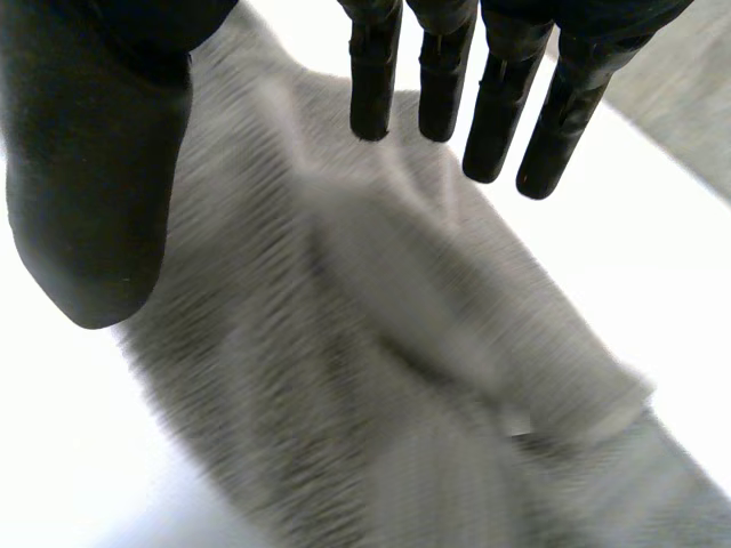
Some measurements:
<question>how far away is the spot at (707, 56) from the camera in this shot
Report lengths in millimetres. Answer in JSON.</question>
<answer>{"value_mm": 531}</answer>
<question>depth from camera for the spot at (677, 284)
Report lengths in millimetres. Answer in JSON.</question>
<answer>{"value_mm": 406}</answer>
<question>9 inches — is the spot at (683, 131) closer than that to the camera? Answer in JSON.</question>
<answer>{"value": false}</answer>
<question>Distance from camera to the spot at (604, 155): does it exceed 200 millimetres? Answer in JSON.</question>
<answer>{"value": true}</answer>
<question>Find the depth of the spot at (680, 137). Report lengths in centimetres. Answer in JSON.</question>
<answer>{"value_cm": 57}</answer>
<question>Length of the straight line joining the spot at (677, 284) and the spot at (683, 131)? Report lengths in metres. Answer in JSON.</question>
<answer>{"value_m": 0.27}</answer>
